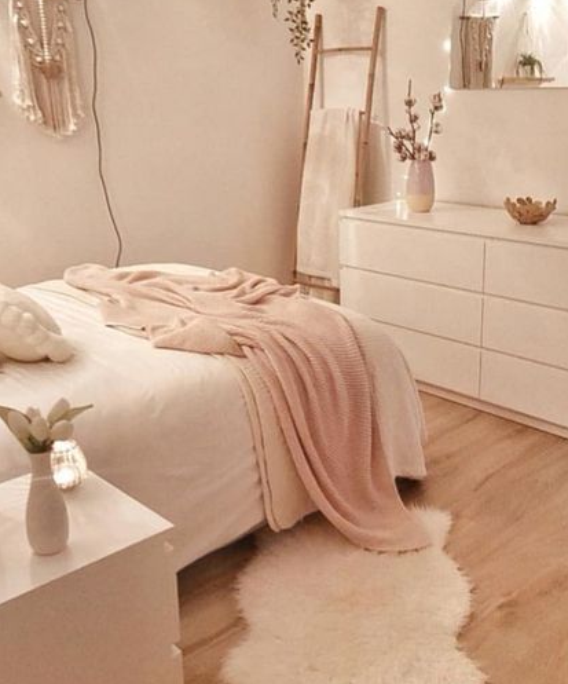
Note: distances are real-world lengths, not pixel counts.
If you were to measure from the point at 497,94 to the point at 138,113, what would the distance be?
1623 millimetres

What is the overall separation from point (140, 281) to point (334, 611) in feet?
4.58

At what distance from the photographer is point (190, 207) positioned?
3795mm

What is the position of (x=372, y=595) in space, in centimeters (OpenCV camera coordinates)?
(23, 66, 204)

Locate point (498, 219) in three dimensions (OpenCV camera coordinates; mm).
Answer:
(899, -513, 3181)

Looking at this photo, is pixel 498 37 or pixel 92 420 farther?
pixel 498 37

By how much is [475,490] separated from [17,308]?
1.55m

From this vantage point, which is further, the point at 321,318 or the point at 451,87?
the point at 451,87

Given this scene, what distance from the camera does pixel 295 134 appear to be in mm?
4176

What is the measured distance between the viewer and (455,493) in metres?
2.56

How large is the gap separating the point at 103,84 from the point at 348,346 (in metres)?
1.86

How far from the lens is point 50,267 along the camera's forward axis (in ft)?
11.0

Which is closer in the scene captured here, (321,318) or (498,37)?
(321,318)

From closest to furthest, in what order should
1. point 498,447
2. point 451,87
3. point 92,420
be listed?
point 92,420 < point 498,447 < point 451,87

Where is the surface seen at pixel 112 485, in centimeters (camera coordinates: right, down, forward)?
(-39, 32, 176)

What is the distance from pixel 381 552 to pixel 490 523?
39cm

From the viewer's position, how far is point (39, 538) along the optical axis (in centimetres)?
134

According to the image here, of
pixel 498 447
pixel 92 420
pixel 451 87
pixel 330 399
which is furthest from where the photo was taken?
pixel 451 87

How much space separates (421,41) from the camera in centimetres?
355

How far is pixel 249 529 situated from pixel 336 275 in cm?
199

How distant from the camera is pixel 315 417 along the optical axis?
2205 mm

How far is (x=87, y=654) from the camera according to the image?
53.1 inches

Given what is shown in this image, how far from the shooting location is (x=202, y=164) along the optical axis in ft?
12.4
